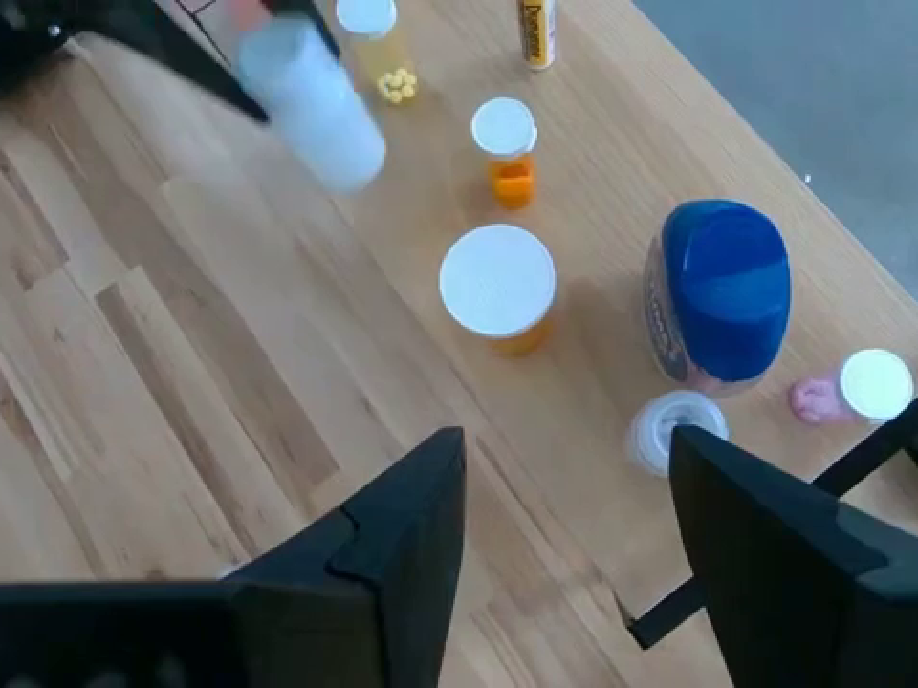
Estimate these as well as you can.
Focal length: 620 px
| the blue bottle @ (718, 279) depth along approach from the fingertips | 11 cm. |
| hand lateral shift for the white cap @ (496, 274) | 2 cm left. |
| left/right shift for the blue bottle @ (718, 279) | 6 cm right. |
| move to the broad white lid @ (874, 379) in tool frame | 12 cm right, 4 cm down and 11 cm forward. |
